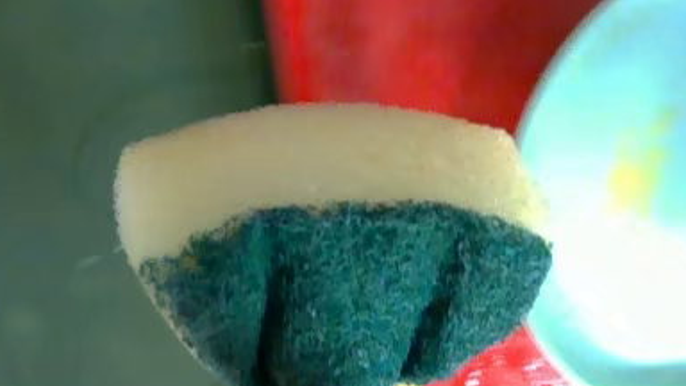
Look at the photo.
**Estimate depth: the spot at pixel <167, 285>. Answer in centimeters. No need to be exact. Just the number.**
7

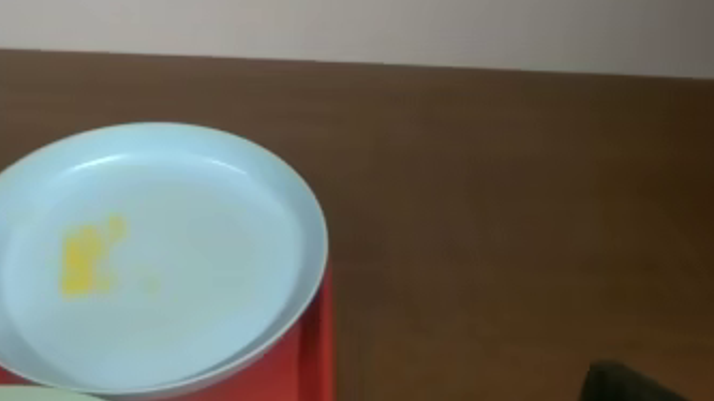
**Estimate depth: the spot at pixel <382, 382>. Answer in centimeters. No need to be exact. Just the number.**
32

